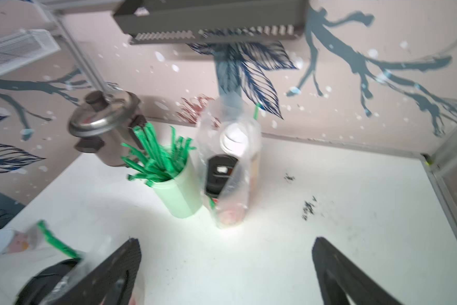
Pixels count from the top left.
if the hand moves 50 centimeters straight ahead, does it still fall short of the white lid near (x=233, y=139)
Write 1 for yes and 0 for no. 0
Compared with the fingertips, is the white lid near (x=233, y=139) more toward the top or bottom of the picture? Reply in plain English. The white lid near (x=233, y=139) is closer to the top edge than the fingertips.
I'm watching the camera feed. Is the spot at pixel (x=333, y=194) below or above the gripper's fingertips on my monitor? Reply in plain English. In the camera image, the spot at pixel (x=333, y=194) is above the gripper's fingertips.
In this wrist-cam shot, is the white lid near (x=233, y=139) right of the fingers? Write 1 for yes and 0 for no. 1
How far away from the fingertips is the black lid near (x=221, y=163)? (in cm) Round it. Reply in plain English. 24 centimeters in a straight line.
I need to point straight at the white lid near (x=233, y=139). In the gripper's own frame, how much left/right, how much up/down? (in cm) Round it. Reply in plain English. It's 1 centimeter right and 6 centimeters down.
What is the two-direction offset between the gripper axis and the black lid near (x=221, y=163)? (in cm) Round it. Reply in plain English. It's 1 centimeter left and 9 centimeters down in the gripper's frame.
